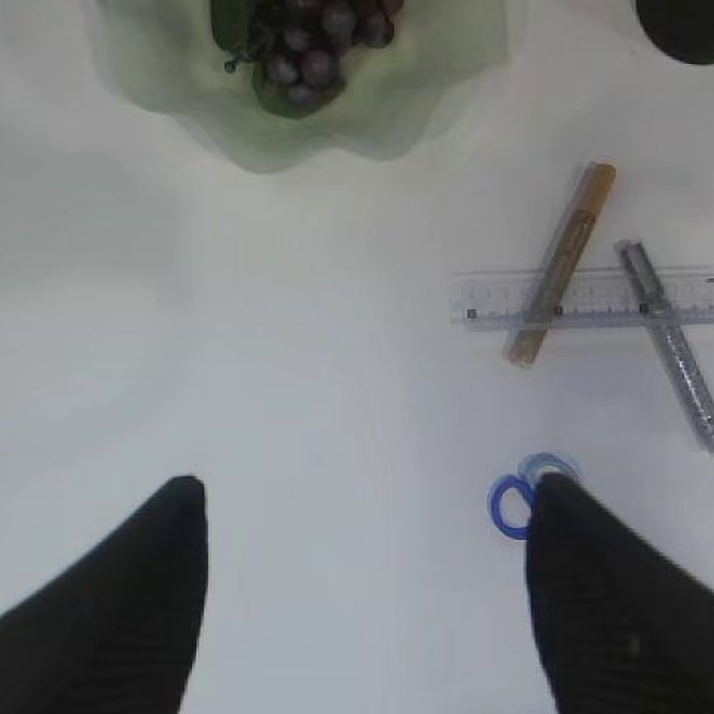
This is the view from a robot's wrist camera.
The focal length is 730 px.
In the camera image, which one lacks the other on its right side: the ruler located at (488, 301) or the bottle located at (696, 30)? The bottle
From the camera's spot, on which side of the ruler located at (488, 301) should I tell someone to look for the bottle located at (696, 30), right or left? Right
